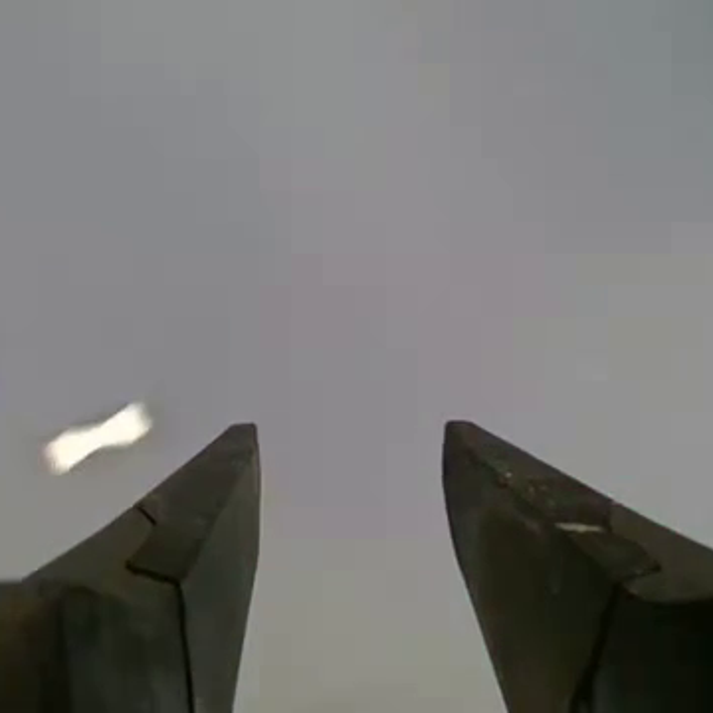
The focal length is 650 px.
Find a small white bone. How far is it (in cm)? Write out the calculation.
Location: (113, 434)
Endpoints: (46, 460), (150, 415)
Apparent size = sqrt((150 - 46)**2 + (460 - 415)**2) = 113 px
Physical size ~ 3.2 cm
Depth = focal length * physical size / apparent size = 650 * 3.2 / 113 = 18.4 cm
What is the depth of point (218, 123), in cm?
17.2
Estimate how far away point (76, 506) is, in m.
0.186
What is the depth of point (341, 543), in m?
0.198
